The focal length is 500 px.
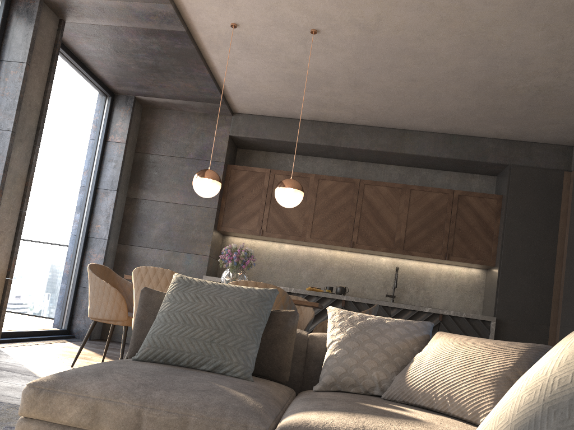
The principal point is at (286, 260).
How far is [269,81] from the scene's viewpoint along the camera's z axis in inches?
207

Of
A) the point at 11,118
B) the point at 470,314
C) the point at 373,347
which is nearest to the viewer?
the point at 373,347

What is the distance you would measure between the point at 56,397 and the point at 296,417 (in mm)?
777

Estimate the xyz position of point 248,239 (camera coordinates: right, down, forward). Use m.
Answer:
(-0.52, -0.27, 6.54)

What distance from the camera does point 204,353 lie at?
2.06 meters

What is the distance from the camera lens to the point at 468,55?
422 centimetres

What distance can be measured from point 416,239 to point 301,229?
1402 mm

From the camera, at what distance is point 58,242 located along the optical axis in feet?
17.8

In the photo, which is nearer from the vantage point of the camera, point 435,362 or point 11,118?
point 435,362

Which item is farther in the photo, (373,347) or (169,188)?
(169,188)

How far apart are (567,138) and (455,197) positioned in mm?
1340

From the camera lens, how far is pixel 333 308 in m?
2.41

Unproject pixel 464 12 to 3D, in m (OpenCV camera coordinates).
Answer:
(1.32, -1.84, 3.67)

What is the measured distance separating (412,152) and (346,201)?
0.98 meters

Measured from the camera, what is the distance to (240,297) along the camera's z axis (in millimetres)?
2242

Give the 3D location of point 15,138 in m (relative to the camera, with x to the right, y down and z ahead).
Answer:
(-2.28, -1.03, 4.17)

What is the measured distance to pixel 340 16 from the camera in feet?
13.0

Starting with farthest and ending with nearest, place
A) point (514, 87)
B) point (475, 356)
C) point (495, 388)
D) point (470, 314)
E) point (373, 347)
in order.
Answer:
point (470, 314) → point (514, 87) → point (373, 347) → point (475, 356) → point (495, 388)

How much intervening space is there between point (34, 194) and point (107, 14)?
73.3 inches

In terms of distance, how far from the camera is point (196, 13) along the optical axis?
4205mm

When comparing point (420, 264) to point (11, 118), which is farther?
point (420, 264)

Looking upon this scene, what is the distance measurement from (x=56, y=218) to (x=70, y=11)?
207cm

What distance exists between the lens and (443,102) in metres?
5.15
